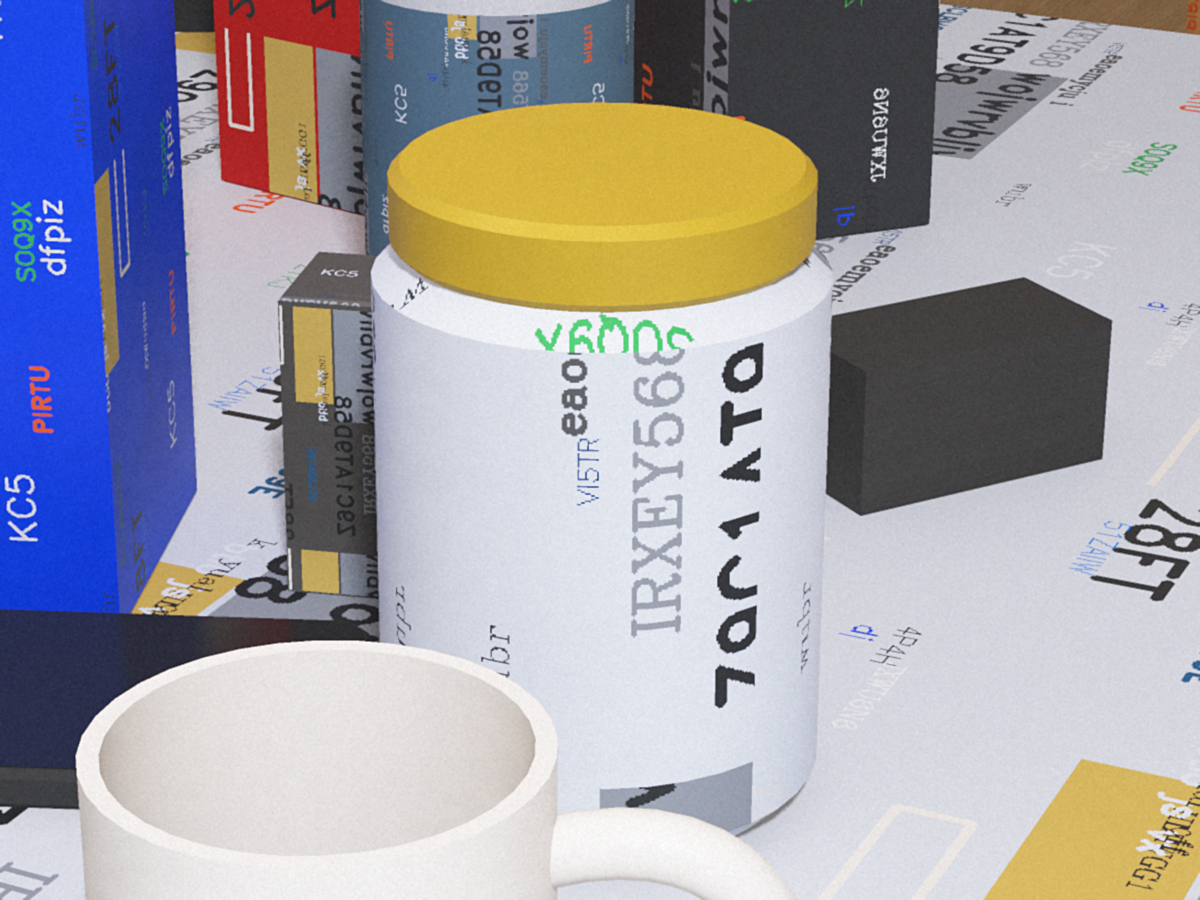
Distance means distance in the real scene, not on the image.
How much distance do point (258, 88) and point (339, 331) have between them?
27.5cm

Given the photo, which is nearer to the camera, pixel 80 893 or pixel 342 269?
pixel 80 893

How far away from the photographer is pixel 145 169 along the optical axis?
64.7 centimetres

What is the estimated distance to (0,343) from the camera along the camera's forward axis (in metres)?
0.620

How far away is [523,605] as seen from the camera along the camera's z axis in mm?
535

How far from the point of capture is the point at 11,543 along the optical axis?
0.637m

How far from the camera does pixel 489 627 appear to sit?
1.770 feet

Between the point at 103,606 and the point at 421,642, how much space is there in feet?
0.368

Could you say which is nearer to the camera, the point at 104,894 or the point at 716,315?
the point at 104,894

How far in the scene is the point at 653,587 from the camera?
533 mm

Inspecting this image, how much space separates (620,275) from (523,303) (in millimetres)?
17

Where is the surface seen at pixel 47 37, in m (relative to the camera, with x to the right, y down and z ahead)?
(-0.104, -0.077, 0.595)

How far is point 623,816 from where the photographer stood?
1.431 feet

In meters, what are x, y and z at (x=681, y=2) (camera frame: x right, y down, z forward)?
(0.022, -0.122, 0.864)

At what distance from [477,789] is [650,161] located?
0.130 m

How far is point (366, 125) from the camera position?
0.748 m

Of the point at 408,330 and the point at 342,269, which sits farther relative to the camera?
the point at 342,269
